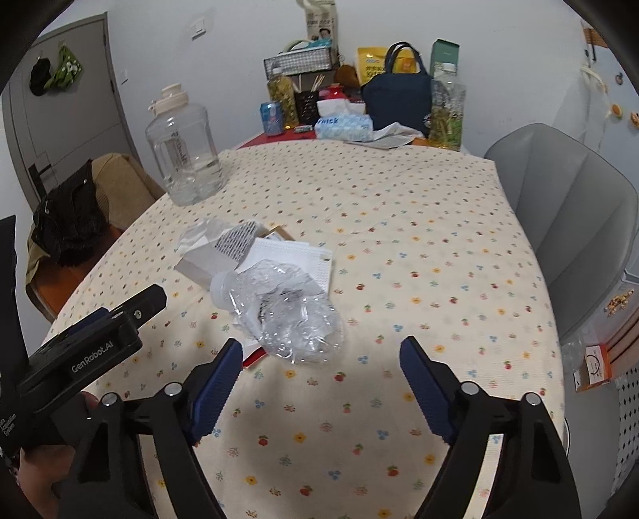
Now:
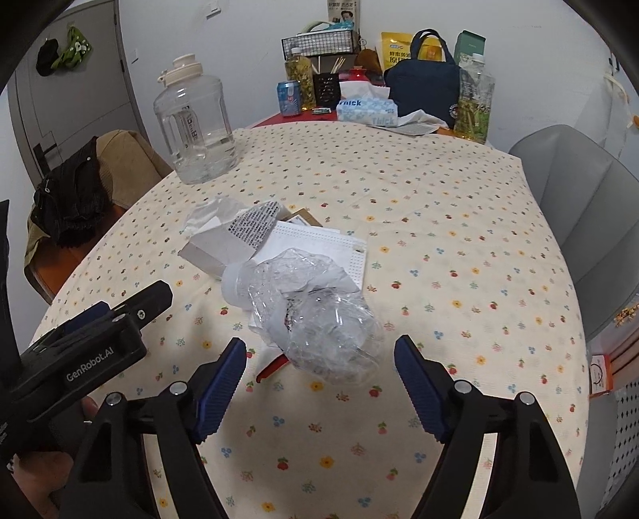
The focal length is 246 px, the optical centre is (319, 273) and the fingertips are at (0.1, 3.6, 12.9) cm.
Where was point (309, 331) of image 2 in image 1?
[278, 324]
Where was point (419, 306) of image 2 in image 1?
[380, 304]
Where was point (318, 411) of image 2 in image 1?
[292, 394]
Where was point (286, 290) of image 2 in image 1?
[260, 292]
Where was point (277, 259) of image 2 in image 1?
[253, 269]
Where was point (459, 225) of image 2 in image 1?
[424, 230]
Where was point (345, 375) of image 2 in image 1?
[310, 360]
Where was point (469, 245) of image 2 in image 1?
[432, 248]
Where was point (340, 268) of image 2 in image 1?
[305, 273]
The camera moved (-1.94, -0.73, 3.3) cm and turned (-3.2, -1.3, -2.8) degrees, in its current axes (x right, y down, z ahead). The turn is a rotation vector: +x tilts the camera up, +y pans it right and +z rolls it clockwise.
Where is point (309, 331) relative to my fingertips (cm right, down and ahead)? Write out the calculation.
In image 1: (278, 324)
Lens distortion: small
Corrected for the turn = (278, 324) rotated by (3.2, 1.3, 2.8) degrees = (282, 308)
Shift in x = 282 − 309 = -27 px
Pixels from centre = 282 − 319 = -37 px
Depth = (focal length × move right − pixels from centre × move ahead) / shift = (246 × (-1.94) − (-37) × 3.3) / (-27) = (-477.24 − (-122.1)) / (-27) = -355.14 / (-27) = 13.2 cm
Right of the camera = (x − centre x) × depth / focal length = (309 − 319) × 13.2 / 246 = -0.5 cm
Down from the camera = (y − centre y) × depth / focal length = (331 − 273) × 13.2 / 246 = 3.1 cm
From the fingertips = (right, down, depth) − fingertips = (-0.5, 3.1, 13.2) − (0.1, 3.6, 12.9) = (-0.6, -0.5, 0.3) cm
Between the fingers? yes
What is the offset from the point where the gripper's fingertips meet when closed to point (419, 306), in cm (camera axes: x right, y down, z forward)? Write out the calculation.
In image 1: (380, 304)
Lens distortion: too large to triangulate
Depth by eye ≈ 17.7 cm
Right of the camera ≈ 7.7 cm
Down from the camera ≈ 2.5 cm
From the fingertips = (right, down, depth) − fingertips = (7.7, 2.5, 17.7) − (0.1, 3.6, 12.9) = (7.6, -1.1, 4.8) cm
Between the fingers? no
